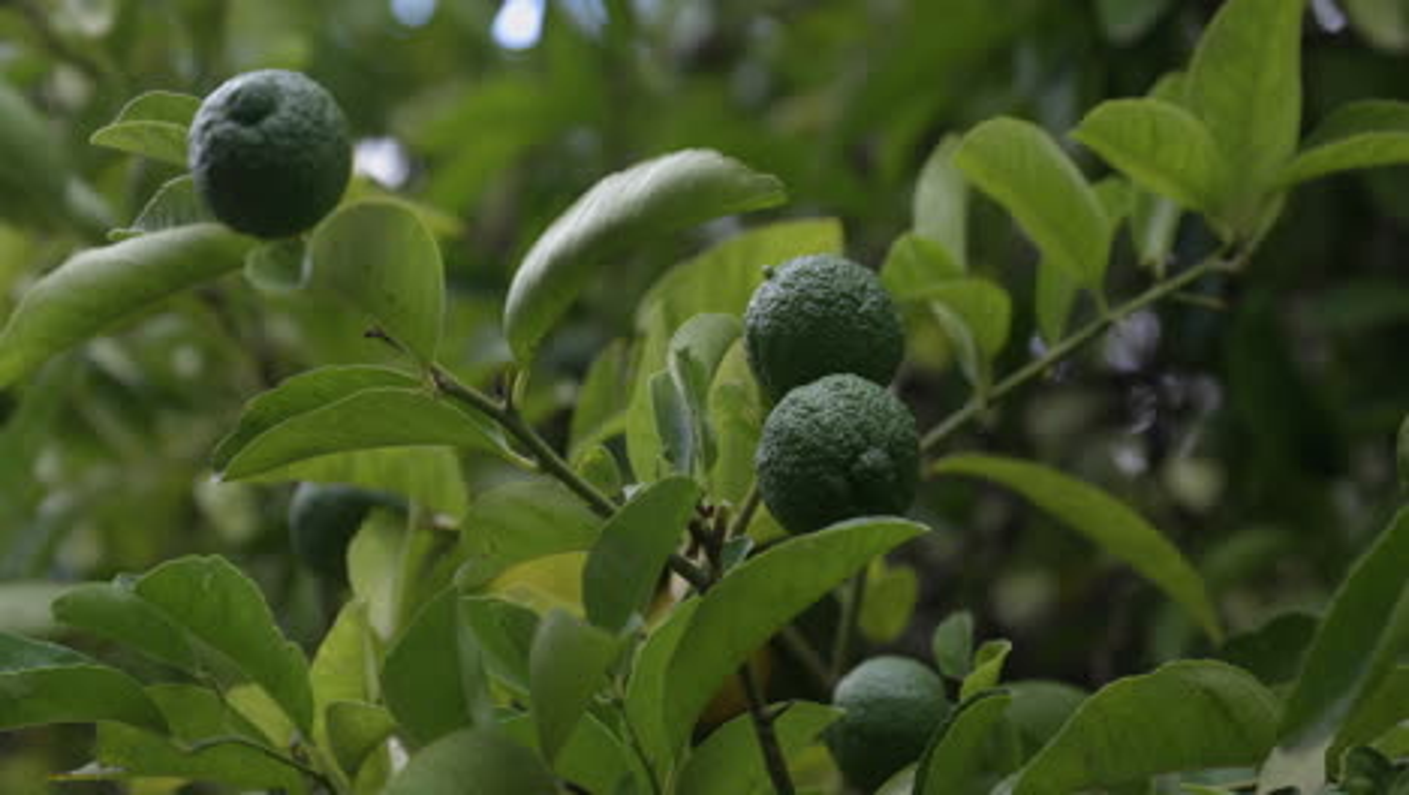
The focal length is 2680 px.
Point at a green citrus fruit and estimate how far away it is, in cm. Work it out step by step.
Location: (269, 152)
Edge pixels: (260, 73), (281, 236)
Span in the image = √((281 - 260)² + (236 - 73)²) = 164 px
Real span ≈ 4.3 cm
Depth = focal length · real span / span in the image = 2680 · 4.3 / 164 = 70.3 cm
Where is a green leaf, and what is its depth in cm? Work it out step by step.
Location: (362, 432)
Edge pixels: (227, 450), (495, 426)
Span in the image = √((495 - 227)² + (450 - 426)²) = 269 px
Real span ≈ 7.0 cm
Depth = focal length · real span / span in the image = 2680 · 7.0 / 269 = 69.7 cm
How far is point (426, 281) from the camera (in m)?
0.70
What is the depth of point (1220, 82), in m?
0.81
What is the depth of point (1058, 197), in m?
0.80
